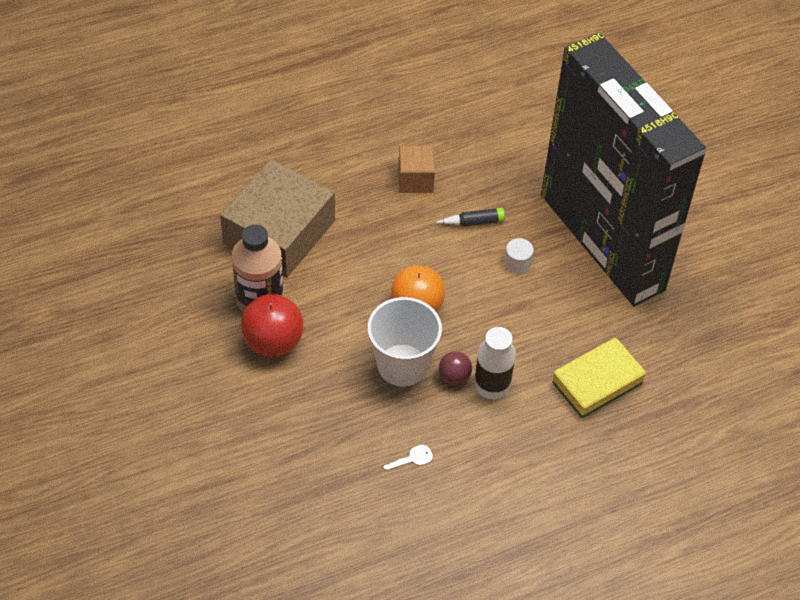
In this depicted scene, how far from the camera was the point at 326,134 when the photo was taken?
209.0 centimetres

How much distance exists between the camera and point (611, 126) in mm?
1800

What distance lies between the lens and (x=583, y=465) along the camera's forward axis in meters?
1.813

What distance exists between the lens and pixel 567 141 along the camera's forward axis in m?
1.911

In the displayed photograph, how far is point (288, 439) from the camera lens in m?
1.821

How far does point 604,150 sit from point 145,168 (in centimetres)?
60.6

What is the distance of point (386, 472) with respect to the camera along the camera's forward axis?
1.800 m

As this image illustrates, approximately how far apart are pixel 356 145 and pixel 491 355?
16.55 inches

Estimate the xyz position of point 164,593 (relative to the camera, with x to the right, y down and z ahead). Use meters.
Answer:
(-0.255, 0.317, 1.707)

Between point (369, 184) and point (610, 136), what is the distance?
0.366 m

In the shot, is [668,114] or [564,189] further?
[564,189]

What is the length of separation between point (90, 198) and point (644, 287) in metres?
0.709

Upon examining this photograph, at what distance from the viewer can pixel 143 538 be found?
174.4 centimetres

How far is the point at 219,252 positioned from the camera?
1.973 metres

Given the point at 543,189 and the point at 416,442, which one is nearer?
the point at 416,442

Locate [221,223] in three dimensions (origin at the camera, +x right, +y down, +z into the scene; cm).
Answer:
(-22.0, -9.4, 194.6)

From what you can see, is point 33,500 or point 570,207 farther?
point 570,207

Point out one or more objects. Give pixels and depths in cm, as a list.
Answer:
- cylinder [518,256]: 194.4 cm
- cup [404,338]: 188.9 cm
